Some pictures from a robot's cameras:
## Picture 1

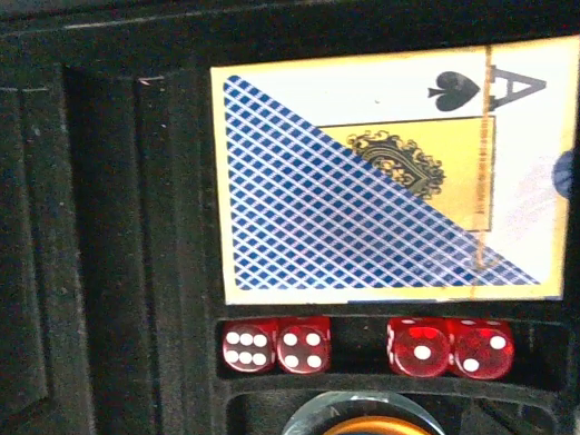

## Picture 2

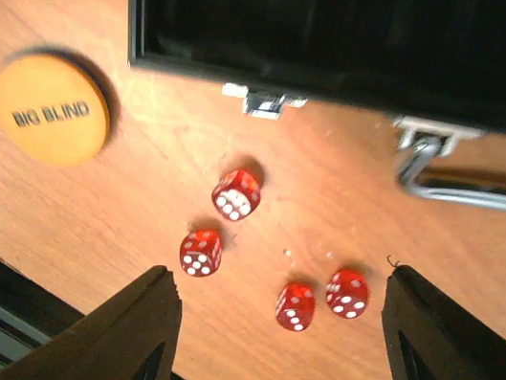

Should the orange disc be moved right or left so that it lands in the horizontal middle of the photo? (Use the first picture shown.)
Left
